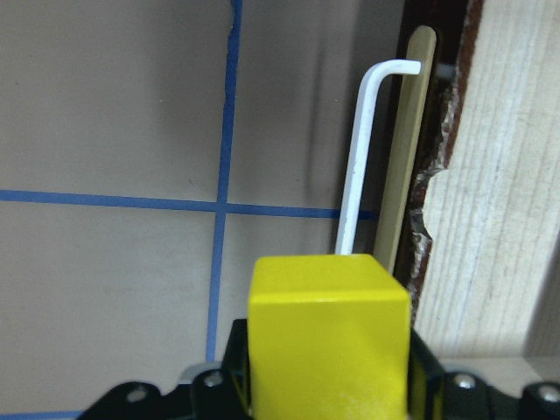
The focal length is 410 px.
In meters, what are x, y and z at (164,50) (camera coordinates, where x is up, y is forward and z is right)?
(0.138, 0.348, -0.102)

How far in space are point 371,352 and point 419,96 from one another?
160mm

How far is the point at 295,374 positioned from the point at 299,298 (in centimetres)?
2.4

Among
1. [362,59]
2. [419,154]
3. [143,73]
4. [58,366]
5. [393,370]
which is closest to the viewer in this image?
[393,370]

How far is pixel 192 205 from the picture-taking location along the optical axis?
15.29 inches

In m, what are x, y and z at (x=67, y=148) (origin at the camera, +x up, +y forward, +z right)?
(0.055, 0.355, -0.188)

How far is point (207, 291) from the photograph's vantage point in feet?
1.37

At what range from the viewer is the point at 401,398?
0.415ft

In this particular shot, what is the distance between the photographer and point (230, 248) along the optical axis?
1.341 feet

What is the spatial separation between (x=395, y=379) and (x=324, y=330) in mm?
28

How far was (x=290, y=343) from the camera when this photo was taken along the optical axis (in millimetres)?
121

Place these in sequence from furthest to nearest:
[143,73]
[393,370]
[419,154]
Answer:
[143,73], [419,154], [393,370]

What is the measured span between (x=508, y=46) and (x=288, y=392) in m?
0.27

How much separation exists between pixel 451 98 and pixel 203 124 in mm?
228

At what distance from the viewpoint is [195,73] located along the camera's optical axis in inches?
14.09

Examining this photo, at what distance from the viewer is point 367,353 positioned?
0.12m

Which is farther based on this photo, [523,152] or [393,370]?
[523,152]

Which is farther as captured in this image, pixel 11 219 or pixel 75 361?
pixel 75 361

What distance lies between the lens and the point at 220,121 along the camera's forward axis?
1.225 feet

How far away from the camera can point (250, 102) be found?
37.4 cm

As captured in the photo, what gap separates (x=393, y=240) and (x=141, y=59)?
25.8 cm

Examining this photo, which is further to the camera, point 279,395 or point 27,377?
point 27,377

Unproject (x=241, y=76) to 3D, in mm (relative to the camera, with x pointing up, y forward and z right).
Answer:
(122, 366, -36)
